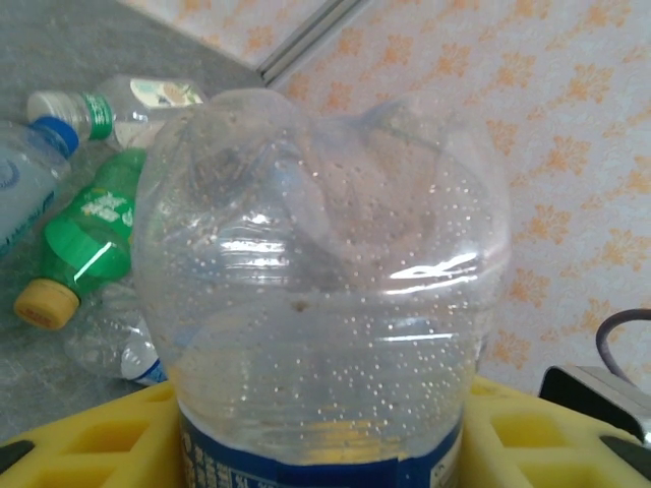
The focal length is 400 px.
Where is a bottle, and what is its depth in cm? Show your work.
Pixel: (86, 249)
Opposite edges: (61, 213), (125, 274)
Apparent size = √((125 - 61)² + (274 - 213)²) = 88 px
Actual size ≈ 5.8 cm
Depth = focal length × actual size / apparent size = 400 × 5.8 / 88 = 26.4 cm
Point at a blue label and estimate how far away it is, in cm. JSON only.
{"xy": [214, 465], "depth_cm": 5.9}
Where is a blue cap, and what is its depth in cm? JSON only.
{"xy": [55, 131], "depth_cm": 29.2}
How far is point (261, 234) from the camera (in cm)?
6.7
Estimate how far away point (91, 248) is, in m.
0.263
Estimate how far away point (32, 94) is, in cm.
34.2
